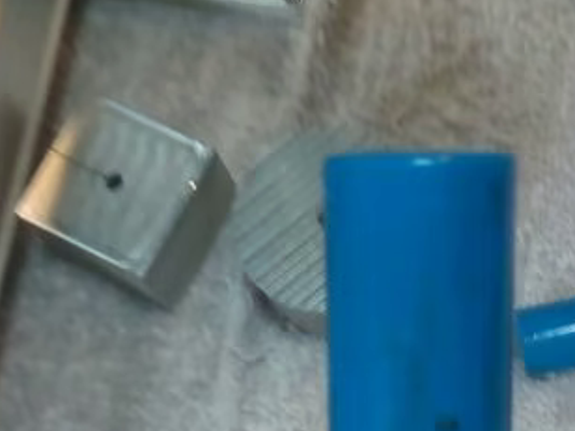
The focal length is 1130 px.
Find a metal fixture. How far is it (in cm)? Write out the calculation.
Location: (127, 193)
Opposite edges: (49, 150), (211, 241)
Apparent size = √((211 − 49)² + (241 − 150)²) = 186 px
Physical size ≈ 4.8 cm
Depth = focal length × physical size / apparent size = 1130 × 4.8 / 186 = 29.2 cm
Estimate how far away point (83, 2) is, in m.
0.340
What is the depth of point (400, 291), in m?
0.085
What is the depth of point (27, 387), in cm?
32.0
